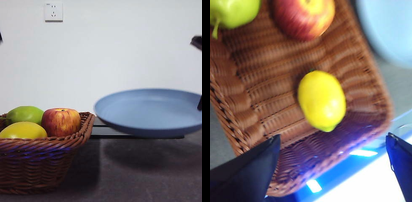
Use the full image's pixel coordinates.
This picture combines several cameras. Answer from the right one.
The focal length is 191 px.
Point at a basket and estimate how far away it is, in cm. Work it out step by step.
Position in the image: (264, 84)
Edges: (217, 116), (370, 52)
Size in the image = sqrt((370 - 217)**2 + (116 - 52)**2) = 166 px
Physical size ~ 20.0 cm
Distance = focal length * physical size / size in the image = 191 * 20.0 / 166 = 23.0 cm
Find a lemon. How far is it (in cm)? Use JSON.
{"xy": [321, 100], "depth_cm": 22.6}
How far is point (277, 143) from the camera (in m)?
0.121
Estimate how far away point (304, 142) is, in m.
0.259
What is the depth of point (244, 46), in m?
0.250
